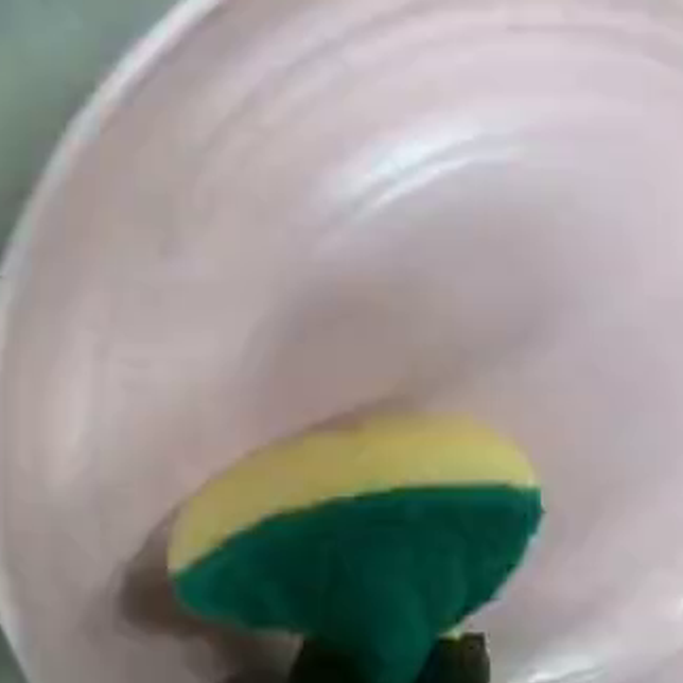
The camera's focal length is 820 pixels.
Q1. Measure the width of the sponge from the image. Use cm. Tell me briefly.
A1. Side to side, the width of the sponge is about 5.3cm.

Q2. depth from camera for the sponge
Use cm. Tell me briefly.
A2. Seen from the camera, the sponge lies at a depth of 14.1cm.

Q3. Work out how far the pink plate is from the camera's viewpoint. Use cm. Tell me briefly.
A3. The camera is separated from the pink plate by 16.5cm.

